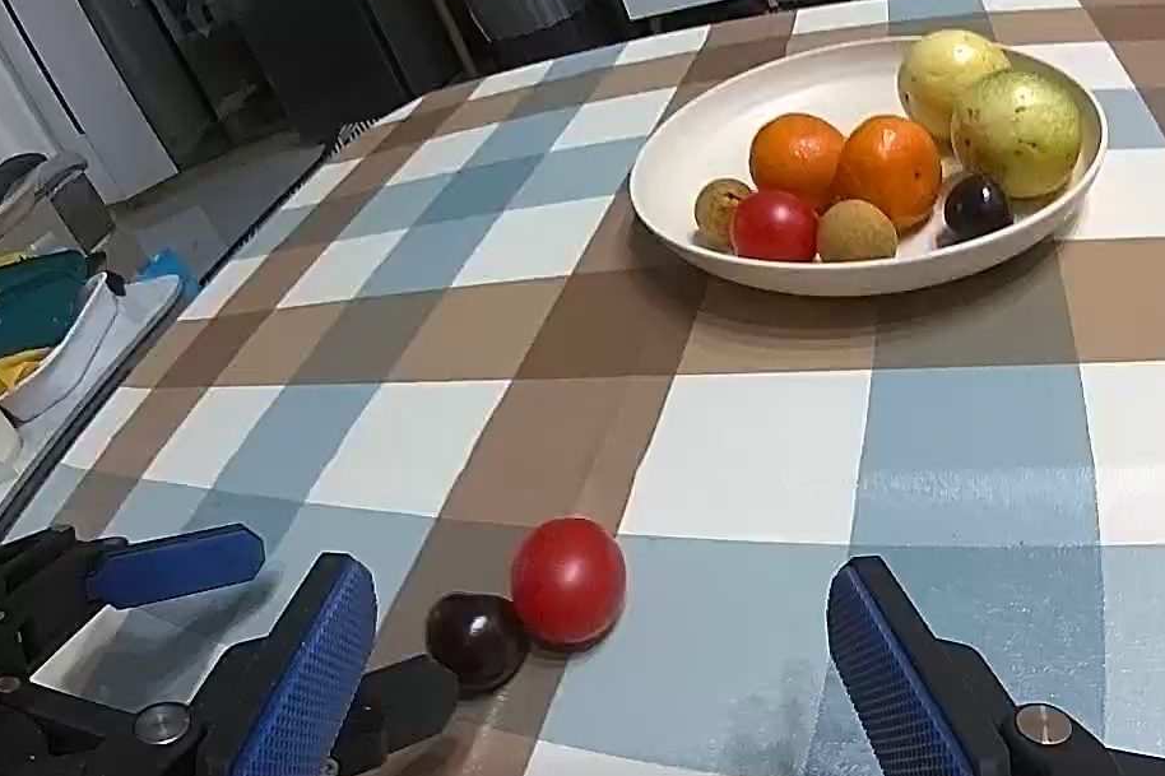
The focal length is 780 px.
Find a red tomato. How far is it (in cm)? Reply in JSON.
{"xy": [567, 574], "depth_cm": 17.9}
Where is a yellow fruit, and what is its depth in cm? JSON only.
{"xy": [943, 63], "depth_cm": 26.8}
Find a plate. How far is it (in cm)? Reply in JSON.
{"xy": [844, 86], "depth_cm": 35.4}
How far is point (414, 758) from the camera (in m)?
0.18
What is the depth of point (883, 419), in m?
0.21
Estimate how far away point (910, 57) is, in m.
0.28
